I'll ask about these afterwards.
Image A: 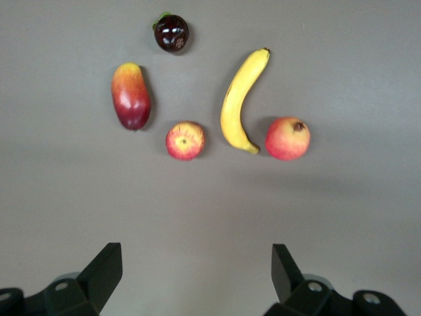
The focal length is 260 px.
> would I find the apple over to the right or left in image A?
right
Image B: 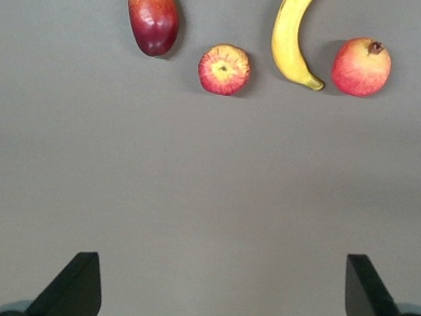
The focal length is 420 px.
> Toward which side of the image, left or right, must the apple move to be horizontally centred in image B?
left
